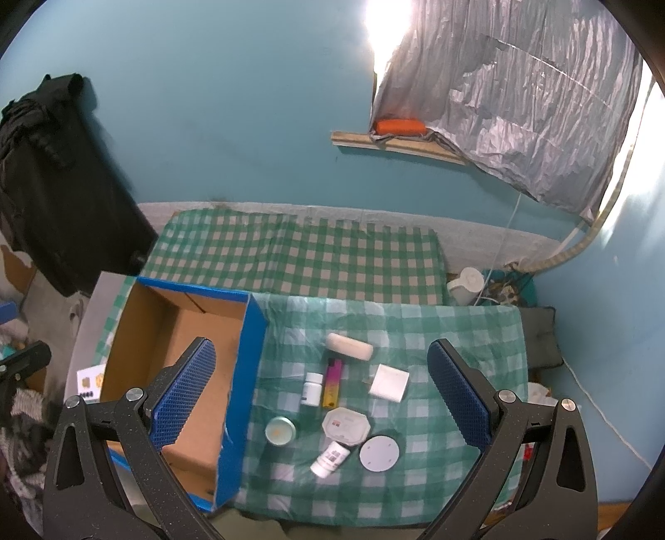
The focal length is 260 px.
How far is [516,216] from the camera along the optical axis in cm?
78.3

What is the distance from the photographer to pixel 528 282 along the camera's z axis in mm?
1056

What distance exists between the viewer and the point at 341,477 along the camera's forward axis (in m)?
0.287

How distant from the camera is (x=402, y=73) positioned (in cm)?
50.8

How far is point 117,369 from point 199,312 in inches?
7.59

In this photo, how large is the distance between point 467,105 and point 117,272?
1.553m

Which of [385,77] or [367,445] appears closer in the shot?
[367,445]

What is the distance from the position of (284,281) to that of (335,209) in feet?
1.080

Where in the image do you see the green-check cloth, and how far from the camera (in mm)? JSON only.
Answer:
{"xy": [457, 332], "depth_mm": 400}

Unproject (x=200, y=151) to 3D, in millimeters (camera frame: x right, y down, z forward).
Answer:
(-427, -413, 766)

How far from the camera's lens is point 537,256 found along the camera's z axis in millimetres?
933

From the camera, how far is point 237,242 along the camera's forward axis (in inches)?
37.38

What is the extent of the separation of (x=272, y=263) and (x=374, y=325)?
1.738 ft

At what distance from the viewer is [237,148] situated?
2.459 ft

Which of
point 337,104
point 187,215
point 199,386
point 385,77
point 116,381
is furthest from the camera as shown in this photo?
point 187,215

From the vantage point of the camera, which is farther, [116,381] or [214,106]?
[214,106]

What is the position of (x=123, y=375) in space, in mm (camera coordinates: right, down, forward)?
(-331, 178, 305)

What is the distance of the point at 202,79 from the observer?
0.527 m

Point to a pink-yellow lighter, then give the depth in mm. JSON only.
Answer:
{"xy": [332, 381], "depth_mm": 363}
